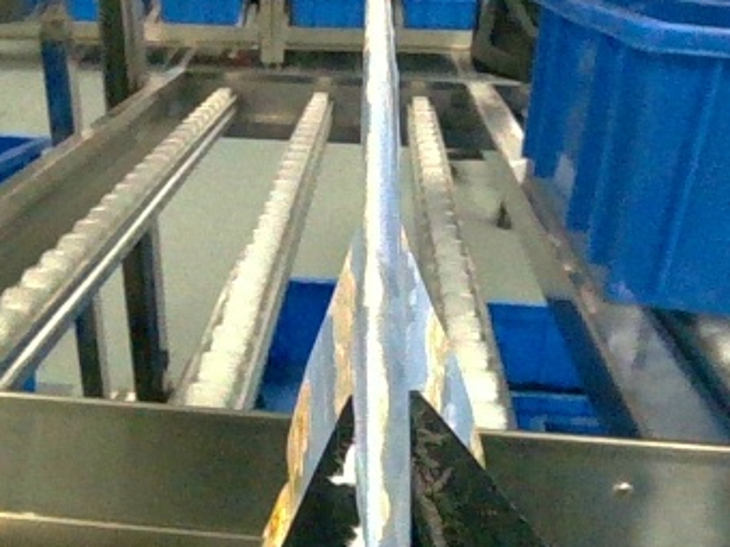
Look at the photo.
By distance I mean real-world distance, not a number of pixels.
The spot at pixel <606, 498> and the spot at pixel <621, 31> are 27.8 centimetres apart.
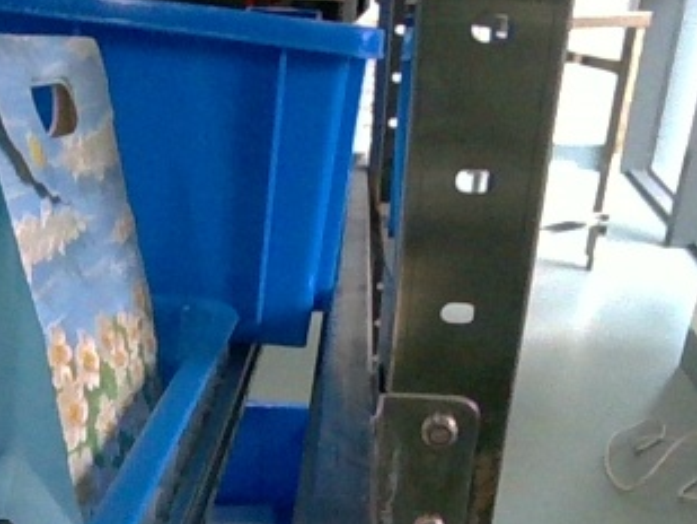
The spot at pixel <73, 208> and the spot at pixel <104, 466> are 8.8 centimetres apart.
